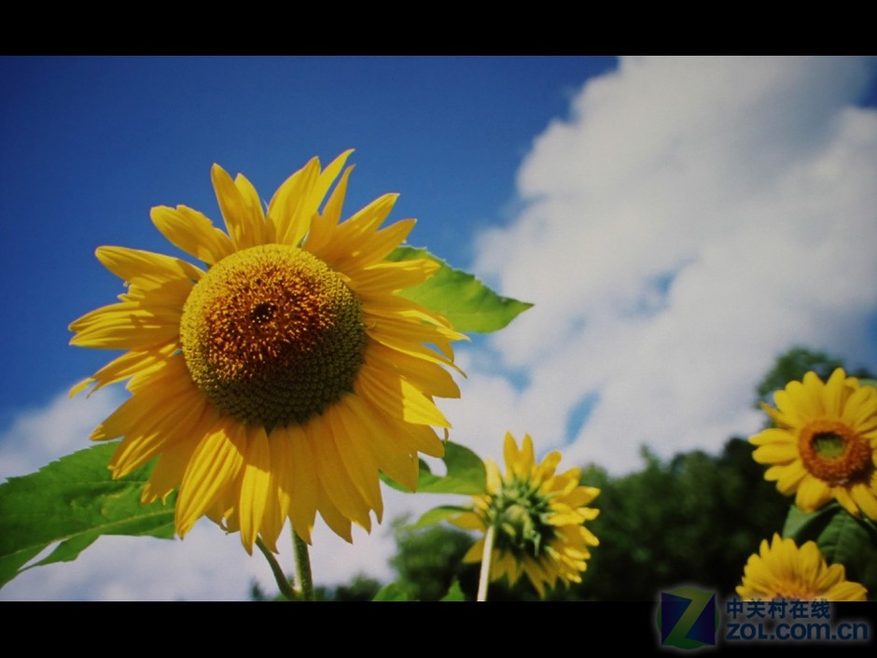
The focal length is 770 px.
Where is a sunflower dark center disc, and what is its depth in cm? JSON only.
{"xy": [271, 336], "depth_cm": 36.2}
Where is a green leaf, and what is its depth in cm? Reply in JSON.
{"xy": [460, 297], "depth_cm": 38.1}
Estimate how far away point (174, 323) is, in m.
0.367
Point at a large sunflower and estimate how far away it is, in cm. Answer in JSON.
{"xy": [274, 358], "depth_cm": 36.3}
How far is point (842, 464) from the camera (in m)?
0.566
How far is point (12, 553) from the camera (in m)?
0.314
